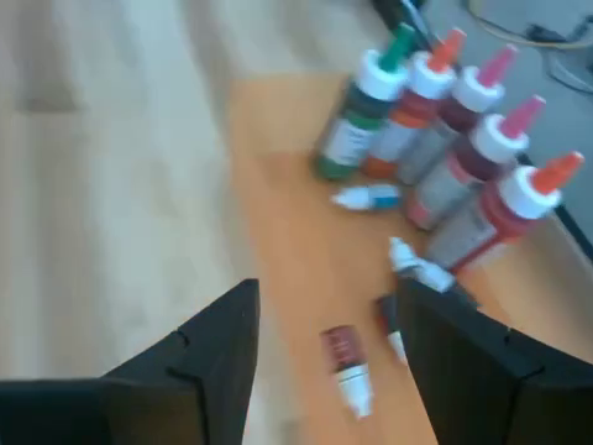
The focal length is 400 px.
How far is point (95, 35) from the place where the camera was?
1.056 ft

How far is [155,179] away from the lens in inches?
10.53

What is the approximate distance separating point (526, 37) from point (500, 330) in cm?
297.3

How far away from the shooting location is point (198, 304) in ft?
0.76

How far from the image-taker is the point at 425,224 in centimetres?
29.7

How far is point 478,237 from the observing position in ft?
0.80

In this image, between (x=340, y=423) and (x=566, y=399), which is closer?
(x=566, y=399)

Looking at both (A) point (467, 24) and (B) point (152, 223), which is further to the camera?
(A) point (467, 24)

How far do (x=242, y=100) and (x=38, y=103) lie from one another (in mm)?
147

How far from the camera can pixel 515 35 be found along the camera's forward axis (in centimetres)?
244.3

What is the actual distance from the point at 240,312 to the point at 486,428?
0.161 feet

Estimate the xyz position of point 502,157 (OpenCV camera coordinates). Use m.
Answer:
(0.121, -0.038, 0.239)

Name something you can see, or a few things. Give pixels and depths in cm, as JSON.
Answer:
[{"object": "tall bottles", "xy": [436, 136], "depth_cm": 28.2}]

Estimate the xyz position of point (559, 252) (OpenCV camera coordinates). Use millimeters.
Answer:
(219, 25, 337)

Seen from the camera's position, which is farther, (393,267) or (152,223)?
(393,267)

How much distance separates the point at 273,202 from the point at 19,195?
0.515 ft

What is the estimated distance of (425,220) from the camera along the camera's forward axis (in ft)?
0.97

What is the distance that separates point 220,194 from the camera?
275 millimetres
